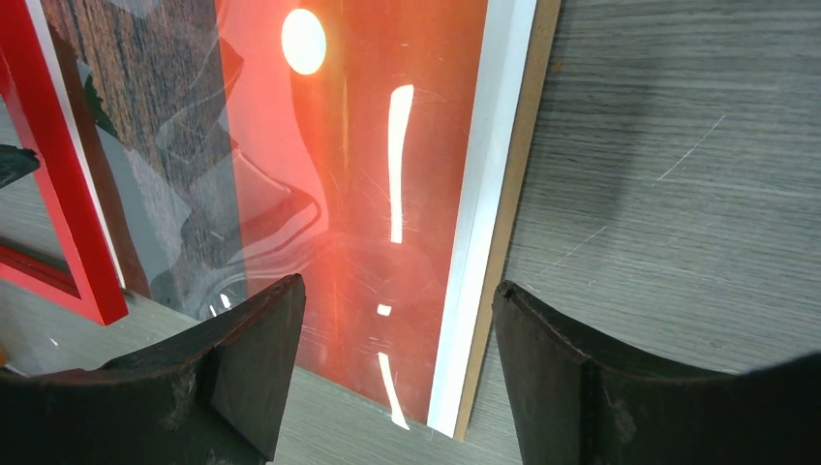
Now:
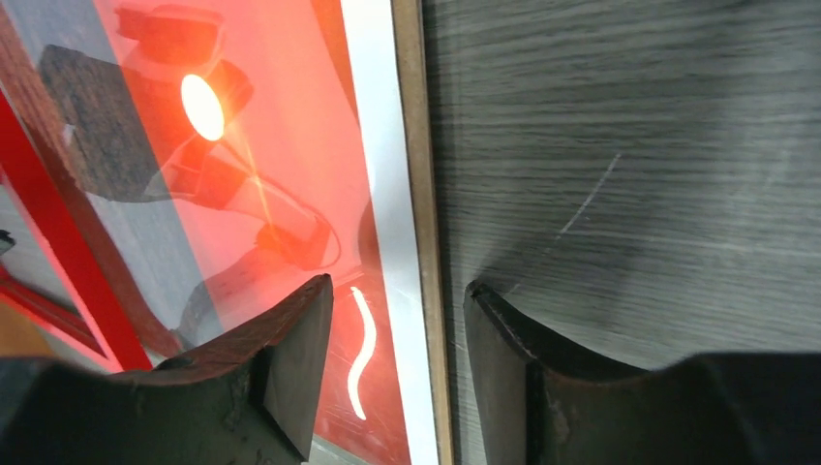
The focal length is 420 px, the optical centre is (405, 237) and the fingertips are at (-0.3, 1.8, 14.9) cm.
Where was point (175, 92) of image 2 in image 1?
[276, 26]
